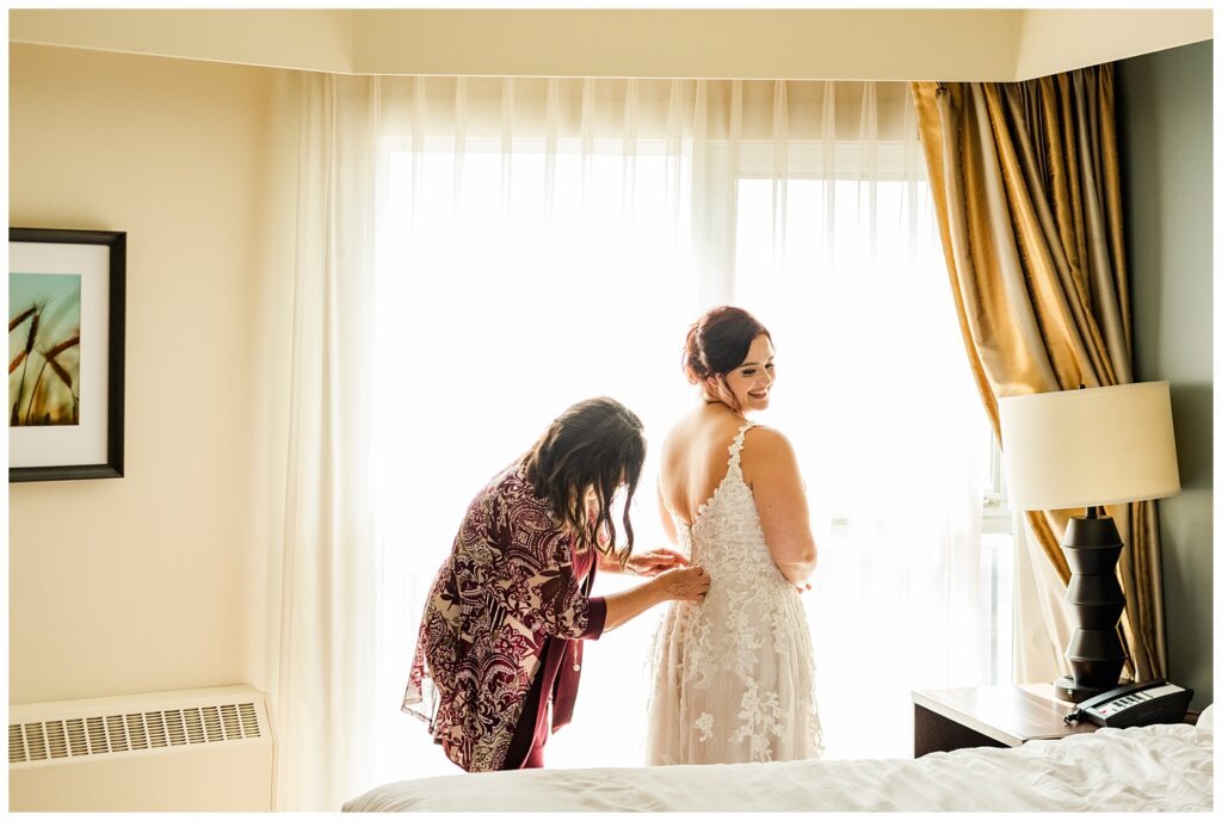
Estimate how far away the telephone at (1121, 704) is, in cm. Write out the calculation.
Edges: (1067, 714), (1192, 701)
Real span across the view ≈ 29.4 cm
Span in the image = √((1192 - 1067)² + (714 - 701)²) = 126 px
Focal length ≈ 1060 px
Depth = focal length · real span / span in the image = 1060 · 29.4 / 126 = 247.3 cm
